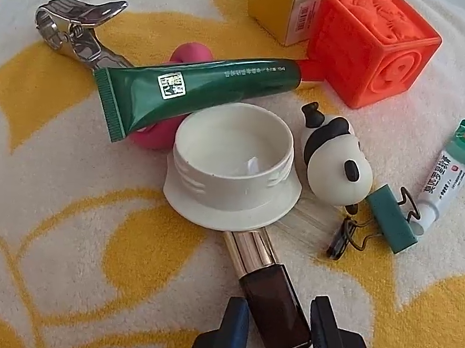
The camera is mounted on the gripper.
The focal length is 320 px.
Please check if the white lid at (234, 168)'s width goes beyond 8 cm.
(A) Yes (B) No
Answer: (B)
What's the distance from my viewpoint to the white lid at (234, 168)?
(A) 12.8 cm (B) 6.2 cm (C) 8.9 cm
Answer: (A)
Looking at this photo, what's the depth of the brown bottle at (275, 315)?
(A) 5.9 cm (B) 26.7 cm (C) 12.6 cm
Answer: (C)
